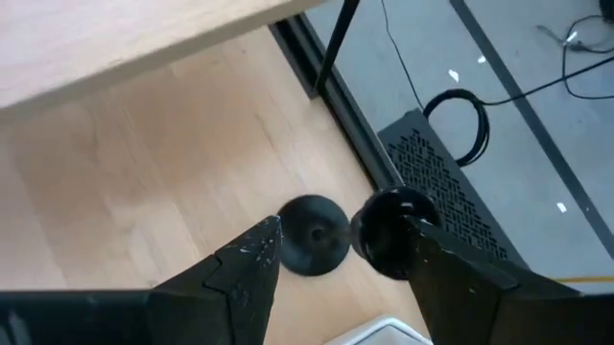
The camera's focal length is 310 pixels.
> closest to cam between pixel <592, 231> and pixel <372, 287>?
The nearer one is pixel <372, 287>.
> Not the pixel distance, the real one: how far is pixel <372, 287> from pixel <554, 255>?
Just about 1.38 meters.
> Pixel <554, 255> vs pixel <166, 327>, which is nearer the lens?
Pixel <166, 327> sits closer.
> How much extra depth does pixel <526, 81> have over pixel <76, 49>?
Roughly 1.26 meters.
